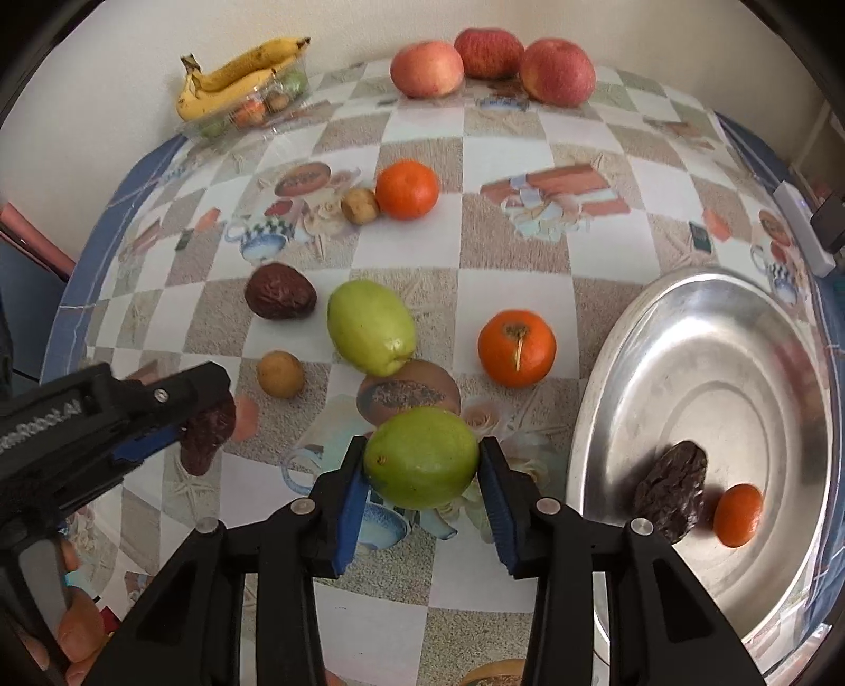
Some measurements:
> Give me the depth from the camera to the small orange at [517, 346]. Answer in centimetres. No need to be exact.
about 13 centimetres
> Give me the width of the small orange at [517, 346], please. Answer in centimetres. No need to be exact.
about 3 centimetres
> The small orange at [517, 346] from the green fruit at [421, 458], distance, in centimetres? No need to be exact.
about 7 centimetres
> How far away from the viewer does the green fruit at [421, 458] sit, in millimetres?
about 87 millimetres
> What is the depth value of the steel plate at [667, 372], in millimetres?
about 140 millimetres
